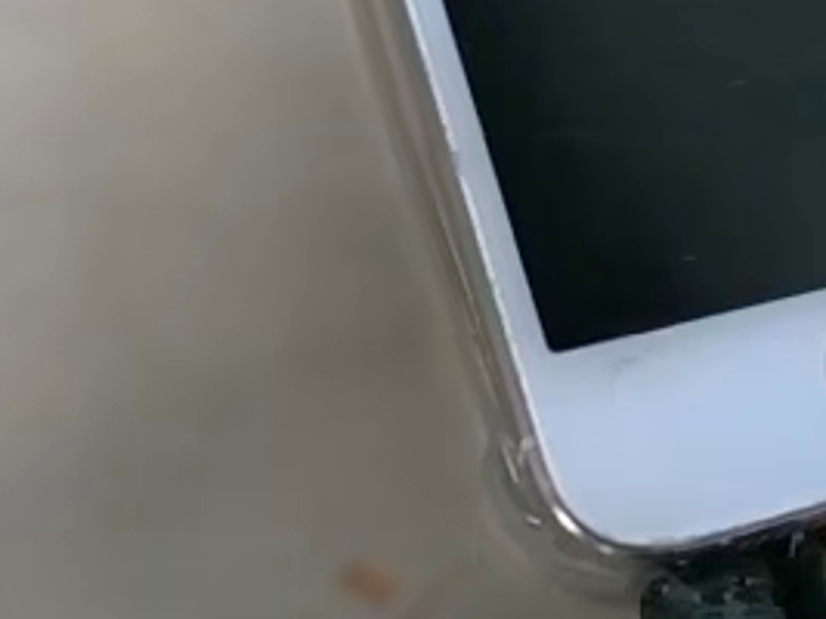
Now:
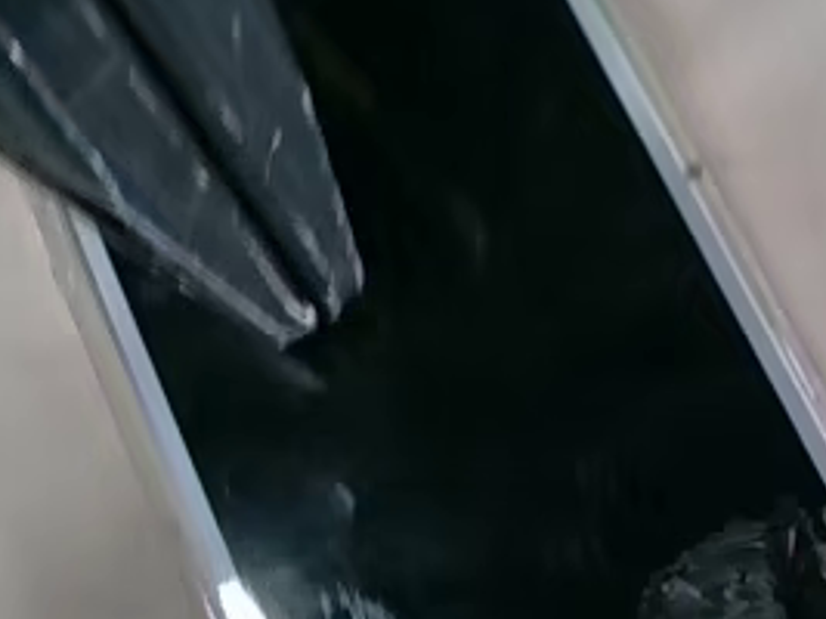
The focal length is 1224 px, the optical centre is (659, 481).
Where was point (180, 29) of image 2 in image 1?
out of view
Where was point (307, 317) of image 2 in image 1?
moved
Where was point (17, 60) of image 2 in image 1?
out of view
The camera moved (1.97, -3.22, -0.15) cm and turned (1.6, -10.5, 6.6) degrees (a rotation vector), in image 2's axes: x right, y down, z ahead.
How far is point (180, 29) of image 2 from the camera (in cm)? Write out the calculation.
Match in image 1: out of view, so can't triangulate
Depth by eye ≈ 9.7 cm
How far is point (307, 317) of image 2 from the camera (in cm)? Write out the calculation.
Match in image 1: it moved, so can't triangulate
Depth by eye ≈ 11.0 cm
